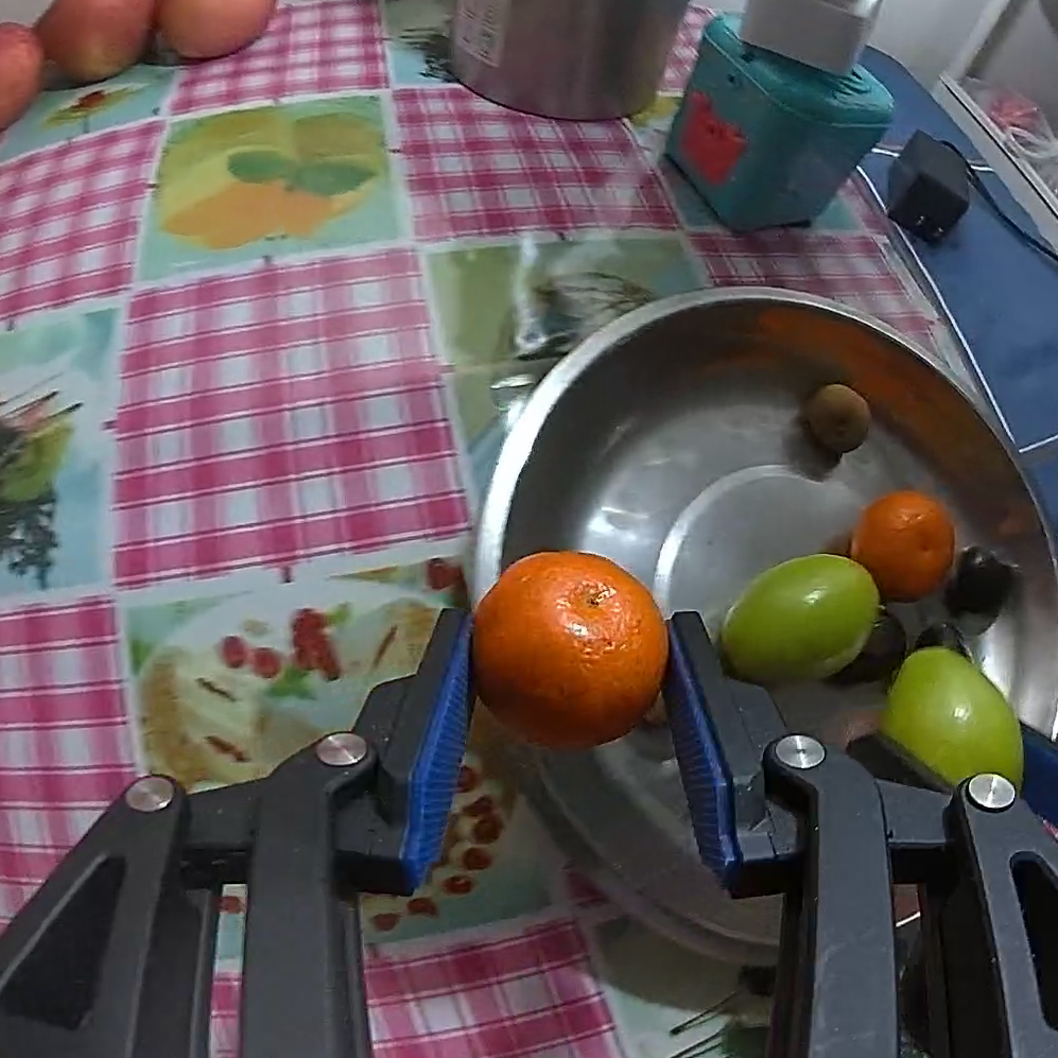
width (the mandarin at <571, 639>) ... 3.2 centimetres
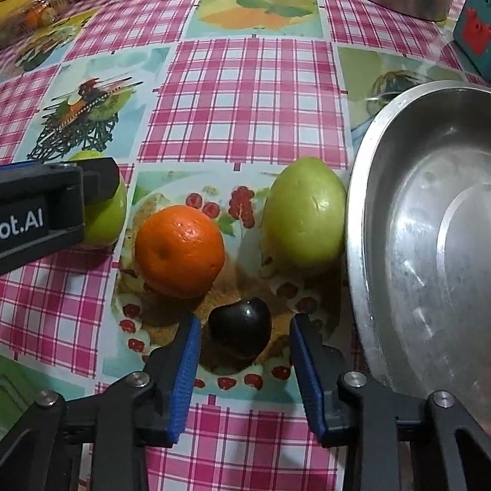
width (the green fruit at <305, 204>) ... 3.3 centimetres
